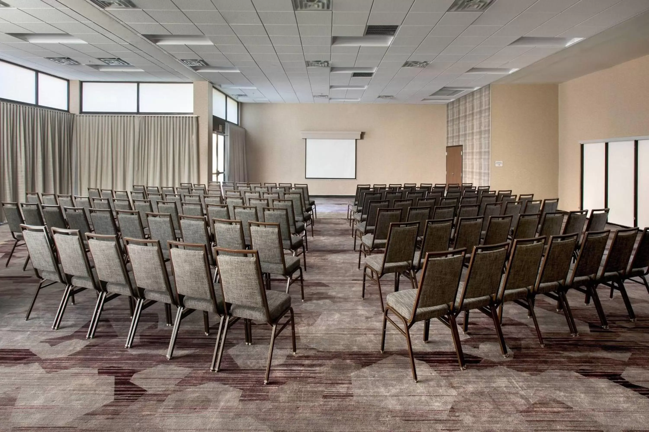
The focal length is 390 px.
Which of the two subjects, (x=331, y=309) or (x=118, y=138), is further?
(x=118, y=138)

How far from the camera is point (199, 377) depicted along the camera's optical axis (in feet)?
8.85

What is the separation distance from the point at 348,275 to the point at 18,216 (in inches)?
177

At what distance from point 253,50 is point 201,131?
14.3 feet

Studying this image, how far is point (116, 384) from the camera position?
2.59m

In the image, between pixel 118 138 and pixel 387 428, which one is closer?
pixel 387 428

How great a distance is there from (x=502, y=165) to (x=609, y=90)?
3.27m

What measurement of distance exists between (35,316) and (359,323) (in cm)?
308

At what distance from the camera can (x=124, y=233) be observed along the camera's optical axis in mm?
4703

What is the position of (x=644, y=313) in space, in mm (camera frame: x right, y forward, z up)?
(3230, 3955, -981)

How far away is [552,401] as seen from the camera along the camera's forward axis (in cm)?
244

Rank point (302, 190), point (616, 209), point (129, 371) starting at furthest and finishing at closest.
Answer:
1. point (616, 209)
2. point (302, 190)
3. point (129, 371)

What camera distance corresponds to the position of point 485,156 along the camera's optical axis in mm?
12469

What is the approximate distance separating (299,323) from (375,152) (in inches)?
526

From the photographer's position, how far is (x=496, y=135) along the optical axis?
475 inches

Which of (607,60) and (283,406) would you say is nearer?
(283,406)

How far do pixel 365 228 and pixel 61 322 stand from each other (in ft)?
13.1

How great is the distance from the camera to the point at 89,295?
4.37m

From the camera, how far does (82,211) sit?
480cm

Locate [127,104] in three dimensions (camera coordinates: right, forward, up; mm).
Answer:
(-6139, 12250, 3490)

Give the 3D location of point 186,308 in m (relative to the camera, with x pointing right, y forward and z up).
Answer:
(-1.09, 3.10, -0.73)

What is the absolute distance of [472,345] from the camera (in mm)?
3203

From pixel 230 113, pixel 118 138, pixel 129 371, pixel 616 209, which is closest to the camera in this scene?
pixel 129 371
